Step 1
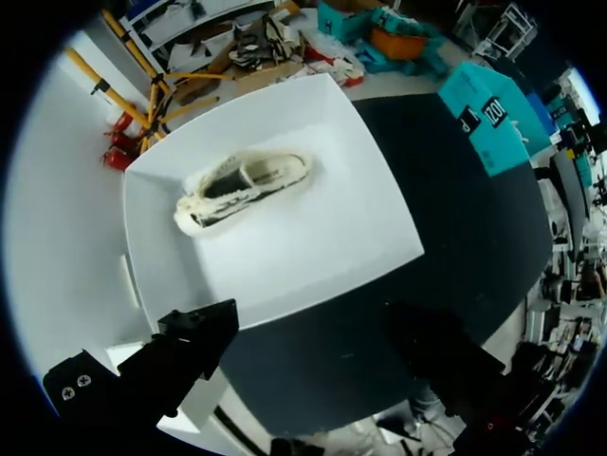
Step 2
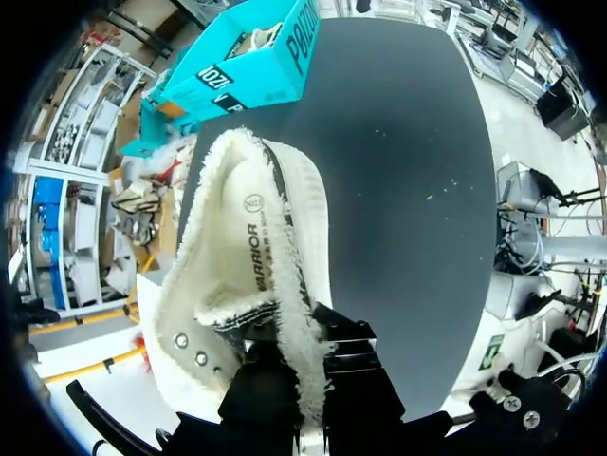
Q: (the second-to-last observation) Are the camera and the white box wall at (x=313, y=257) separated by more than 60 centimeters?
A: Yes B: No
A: B
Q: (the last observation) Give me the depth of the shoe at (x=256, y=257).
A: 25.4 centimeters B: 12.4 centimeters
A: B
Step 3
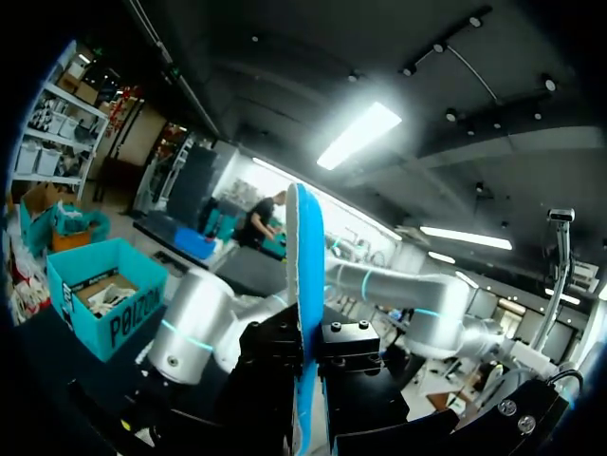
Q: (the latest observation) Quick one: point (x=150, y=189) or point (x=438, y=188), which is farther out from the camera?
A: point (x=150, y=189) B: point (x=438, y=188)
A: A
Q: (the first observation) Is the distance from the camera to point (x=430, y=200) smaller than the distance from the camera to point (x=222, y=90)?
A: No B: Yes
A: B
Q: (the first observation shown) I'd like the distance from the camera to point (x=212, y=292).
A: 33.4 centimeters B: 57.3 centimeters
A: A
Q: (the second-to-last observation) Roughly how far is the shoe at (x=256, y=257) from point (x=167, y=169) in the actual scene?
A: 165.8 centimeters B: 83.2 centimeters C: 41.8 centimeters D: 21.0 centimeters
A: A
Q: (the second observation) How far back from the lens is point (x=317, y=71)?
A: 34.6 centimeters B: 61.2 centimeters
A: A
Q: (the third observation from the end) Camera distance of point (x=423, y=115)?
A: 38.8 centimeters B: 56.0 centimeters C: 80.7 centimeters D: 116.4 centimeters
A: A
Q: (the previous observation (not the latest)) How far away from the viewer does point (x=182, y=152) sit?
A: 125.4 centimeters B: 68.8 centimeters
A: A
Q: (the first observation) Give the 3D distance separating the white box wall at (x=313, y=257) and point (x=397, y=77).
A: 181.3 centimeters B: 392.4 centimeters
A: A
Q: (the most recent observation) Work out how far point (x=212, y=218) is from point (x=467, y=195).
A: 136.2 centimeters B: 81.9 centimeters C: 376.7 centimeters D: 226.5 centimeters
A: C
